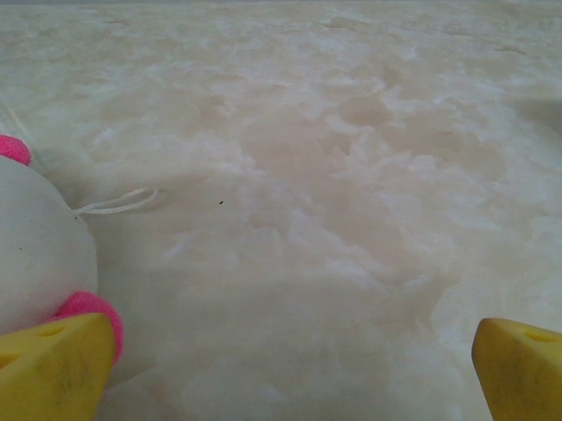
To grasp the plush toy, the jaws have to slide left.
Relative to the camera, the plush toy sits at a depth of 11 cm.
